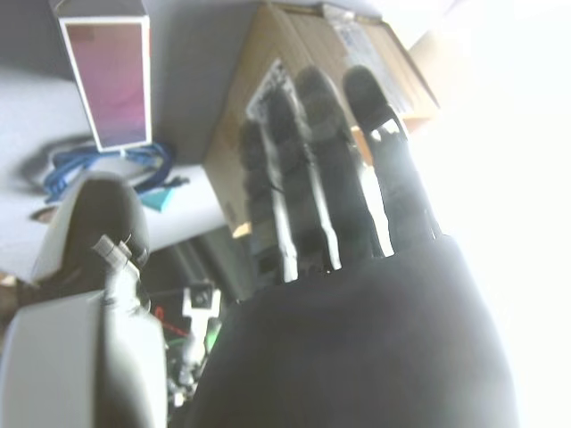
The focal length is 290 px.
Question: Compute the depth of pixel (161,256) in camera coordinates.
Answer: Approximately 0.877 metres.

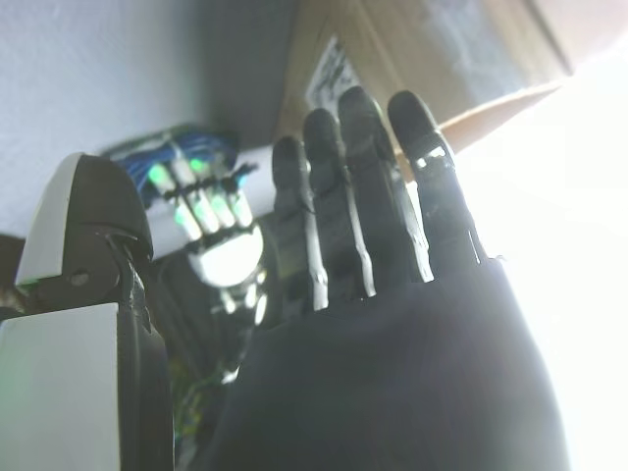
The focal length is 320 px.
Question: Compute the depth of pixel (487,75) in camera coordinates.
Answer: Approximately 0.203 metres.

